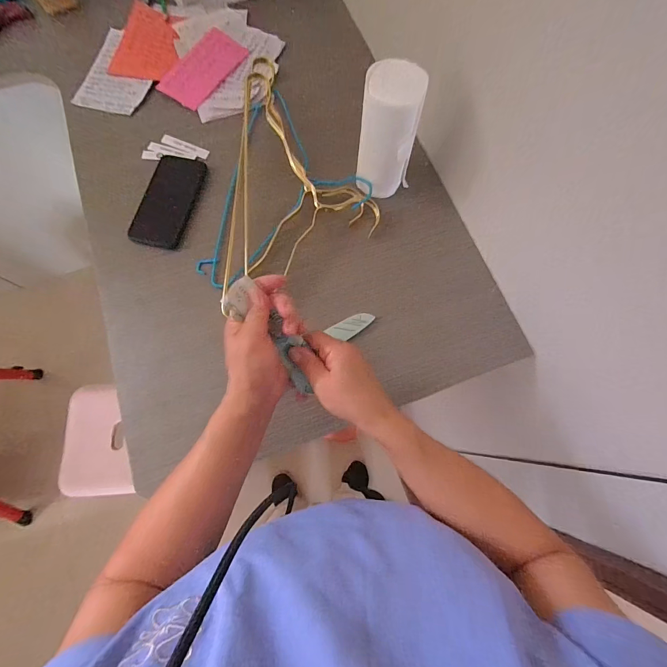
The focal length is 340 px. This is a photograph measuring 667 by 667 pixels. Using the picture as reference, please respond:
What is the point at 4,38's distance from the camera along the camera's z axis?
63.2 centimetres

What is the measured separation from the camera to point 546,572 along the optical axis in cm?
27.2

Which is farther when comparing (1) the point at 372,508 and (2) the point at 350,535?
(1) the point at 372,508

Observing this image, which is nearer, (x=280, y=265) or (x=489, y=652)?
(x=489, y=652)

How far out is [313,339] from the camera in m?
0.35

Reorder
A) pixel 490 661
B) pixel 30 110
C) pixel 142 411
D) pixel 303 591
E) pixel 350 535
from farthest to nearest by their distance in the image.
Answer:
1. pixel 30 110
2. pixel 142 411
3. pixel 350 535
4. pixel 303 591
5. pixel 490 661

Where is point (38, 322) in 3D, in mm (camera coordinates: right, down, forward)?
(-1241, -45, 1411)

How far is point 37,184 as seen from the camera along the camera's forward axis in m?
1.29

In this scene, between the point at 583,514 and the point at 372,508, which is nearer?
the point at 372,508

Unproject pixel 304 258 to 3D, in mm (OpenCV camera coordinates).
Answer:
(-41, -107, 480)

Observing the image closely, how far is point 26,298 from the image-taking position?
136.8 cm

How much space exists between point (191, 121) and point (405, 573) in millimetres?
681

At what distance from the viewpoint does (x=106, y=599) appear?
0.28m

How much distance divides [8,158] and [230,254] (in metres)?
1.34

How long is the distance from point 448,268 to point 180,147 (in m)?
0.47

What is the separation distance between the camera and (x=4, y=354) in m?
1.32

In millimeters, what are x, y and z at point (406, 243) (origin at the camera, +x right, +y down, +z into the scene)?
(110, -135, 507)

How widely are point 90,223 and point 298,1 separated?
1.805 feet

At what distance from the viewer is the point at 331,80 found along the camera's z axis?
61.3 centimetres

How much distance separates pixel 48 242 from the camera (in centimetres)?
137.9

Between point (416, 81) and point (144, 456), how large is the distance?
556 mm

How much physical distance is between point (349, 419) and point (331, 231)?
290 millimetres

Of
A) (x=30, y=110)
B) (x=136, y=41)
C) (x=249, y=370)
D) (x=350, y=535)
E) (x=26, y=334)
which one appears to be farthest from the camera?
(x=26, y=334)
